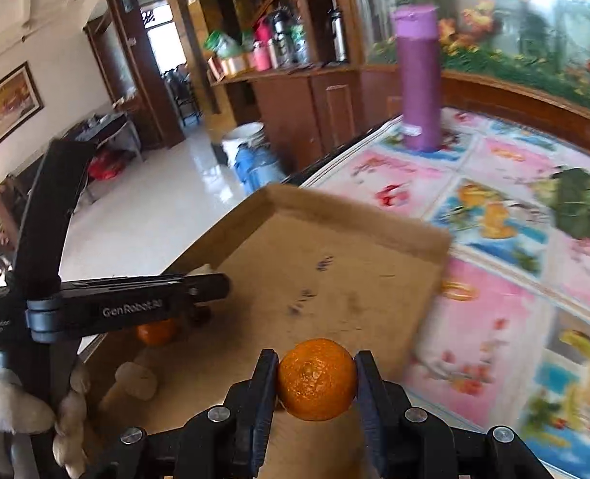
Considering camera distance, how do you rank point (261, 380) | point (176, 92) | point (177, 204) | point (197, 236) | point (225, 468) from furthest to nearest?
point (176, 92) → point (177, 204) → point (197, 236) → point (261, 380) → point (225, 468)

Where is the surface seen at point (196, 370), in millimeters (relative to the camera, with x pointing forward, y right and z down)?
(205, -78, 100)

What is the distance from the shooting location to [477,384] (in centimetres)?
15.4

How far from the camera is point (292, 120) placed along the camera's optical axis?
1534mm

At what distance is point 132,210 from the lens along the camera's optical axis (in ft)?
7.67

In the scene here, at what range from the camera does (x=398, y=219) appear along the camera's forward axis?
23.7 centimetres

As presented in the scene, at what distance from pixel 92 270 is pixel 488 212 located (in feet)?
7.58

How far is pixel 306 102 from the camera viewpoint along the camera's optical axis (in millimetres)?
1382

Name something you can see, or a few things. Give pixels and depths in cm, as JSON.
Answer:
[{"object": "orange", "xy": [316, 380], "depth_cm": 9.8}, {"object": "pale chunk", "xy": [140, 381], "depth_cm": 18.7}, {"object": "dark fruit", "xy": [198, 317], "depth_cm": 24.5}]

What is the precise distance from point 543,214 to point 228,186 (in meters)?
2.05

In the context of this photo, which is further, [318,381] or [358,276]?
[358,276]

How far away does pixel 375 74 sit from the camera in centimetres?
119.9

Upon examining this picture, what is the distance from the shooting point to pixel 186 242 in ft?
5.65

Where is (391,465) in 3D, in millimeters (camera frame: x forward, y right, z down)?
(55, 24, 56)

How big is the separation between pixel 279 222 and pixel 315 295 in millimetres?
112

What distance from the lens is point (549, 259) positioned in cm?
20.9

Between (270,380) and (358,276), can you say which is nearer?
(270,380)

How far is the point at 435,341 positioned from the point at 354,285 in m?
0.08
